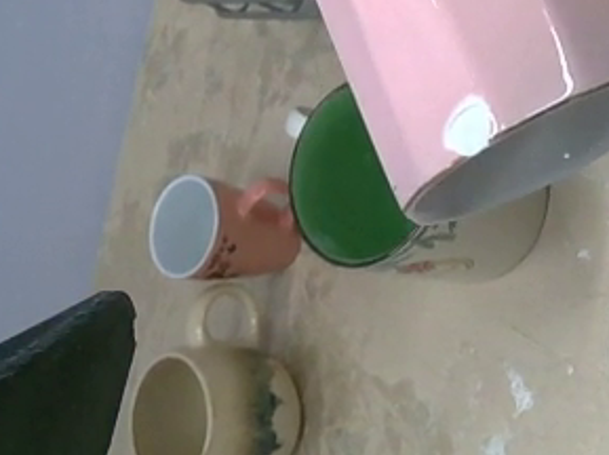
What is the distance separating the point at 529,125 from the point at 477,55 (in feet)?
0.063

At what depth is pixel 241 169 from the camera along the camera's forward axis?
25.88 inches

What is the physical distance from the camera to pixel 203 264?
535 mm

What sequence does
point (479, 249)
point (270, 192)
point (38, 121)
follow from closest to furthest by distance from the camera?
point (479, 249) → point (270, 192) → point (38, 121)

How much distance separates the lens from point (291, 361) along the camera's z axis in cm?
59.2

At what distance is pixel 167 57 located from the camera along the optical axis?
74.8cm

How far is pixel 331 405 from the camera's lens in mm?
562

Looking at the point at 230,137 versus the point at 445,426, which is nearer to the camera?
the point at 445,426

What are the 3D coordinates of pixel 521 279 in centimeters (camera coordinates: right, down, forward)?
(12.7, 3.0, 47.2)

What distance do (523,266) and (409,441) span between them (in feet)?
0.436

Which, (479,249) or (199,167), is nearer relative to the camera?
(479,249)

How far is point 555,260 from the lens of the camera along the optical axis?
18.00 inches

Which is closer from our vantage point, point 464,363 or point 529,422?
point 529,422

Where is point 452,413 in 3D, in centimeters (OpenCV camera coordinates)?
(8.9, 11.2, 49.5)

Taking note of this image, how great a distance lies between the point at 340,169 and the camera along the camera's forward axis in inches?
18.61

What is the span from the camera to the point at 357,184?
48.3 cm

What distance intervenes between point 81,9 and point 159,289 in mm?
258

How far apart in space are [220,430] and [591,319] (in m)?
0.229

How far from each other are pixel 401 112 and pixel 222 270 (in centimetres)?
37.3

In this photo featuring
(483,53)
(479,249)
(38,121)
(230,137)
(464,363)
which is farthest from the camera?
(38,121)

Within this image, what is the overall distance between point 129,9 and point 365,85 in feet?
2.046

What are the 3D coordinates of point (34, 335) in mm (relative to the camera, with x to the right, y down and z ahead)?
(-38, 15, 125)

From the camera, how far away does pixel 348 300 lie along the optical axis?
1.844ft
